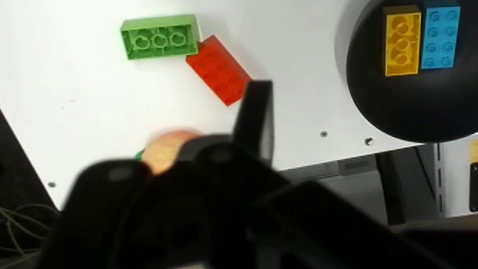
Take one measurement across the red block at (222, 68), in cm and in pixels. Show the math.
Physical span ≈ 3.6 cm
Endpoints: (206, 83), (234, 58)
Apparent span = √((234 − 206)² + (83 − 58)²) = 38 px
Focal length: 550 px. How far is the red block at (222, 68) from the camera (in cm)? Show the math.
Distance = focal length × physical span ÷ apparent span = 550 × 3.6 ÷ 38 = 52.1 cm
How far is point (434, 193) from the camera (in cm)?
125.2
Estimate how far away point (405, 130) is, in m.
0.52
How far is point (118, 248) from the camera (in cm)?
8.7
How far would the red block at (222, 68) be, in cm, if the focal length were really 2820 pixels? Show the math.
Distance = focal length × physical span ÷ apparent span = 2820 × 3.6 ÷ 38 = 267.2 cm
